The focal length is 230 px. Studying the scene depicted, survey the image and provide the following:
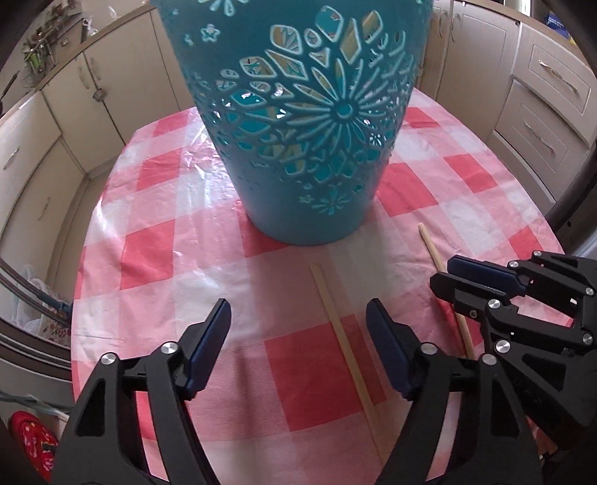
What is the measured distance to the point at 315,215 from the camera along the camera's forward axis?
12.3 cm

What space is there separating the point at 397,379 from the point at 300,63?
11.0cm

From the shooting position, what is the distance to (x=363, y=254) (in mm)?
148

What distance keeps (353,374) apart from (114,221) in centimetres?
24.1

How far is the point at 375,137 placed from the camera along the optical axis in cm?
8.5

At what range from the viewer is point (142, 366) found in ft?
0.205

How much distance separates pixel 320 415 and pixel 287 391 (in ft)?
0.074

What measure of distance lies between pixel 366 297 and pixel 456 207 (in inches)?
4.79

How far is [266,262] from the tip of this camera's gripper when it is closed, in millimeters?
35

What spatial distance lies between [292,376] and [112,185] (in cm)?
27.9

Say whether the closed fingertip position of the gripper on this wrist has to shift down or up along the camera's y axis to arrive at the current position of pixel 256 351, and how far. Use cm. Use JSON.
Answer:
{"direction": "down", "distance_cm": 2.7}

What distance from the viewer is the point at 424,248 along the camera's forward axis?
14.7cm

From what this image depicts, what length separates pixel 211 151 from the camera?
0.721 ft

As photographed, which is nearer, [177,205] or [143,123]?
[177,205]

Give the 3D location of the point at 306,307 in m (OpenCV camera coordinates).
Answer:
(0.006, 0.038, 0.131)

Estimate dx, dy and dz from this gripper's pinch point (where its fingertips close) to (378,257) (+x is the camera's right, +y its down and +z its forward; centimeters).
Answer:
(5.5, -2.5, 1.6)

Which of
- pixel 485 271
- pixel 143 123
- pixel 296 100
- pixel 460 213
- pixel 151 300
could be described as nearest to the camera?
pixel 296 100

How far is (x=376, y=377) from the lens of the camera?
105mm

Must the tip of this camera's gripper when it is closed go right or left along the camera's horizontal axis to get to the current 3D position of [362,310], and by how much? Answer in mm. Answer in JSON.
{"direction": "right", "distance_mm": 39}

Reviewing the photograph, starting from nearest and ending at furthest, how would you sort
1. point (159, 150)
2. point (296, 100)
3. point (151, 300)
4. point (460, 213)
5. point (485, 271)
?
point (296, 100)
point (485, 271)
point (151, 300)
point (460, 213)
point (159, 150)

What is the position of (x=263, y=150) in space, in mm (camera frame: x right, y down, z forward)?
(-13, -36, 85)

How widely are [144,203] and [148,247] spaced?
0.188 ft

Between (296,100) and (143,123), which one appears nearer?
(296,100)

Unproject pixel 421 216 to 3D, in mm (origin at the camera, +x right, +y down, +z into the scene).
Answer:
(98, -21, 162)

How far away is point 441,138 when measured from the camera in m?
0.221

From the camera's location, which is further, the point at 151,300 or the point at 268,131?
the point at 151,300

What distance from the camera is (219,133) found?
0.285ft
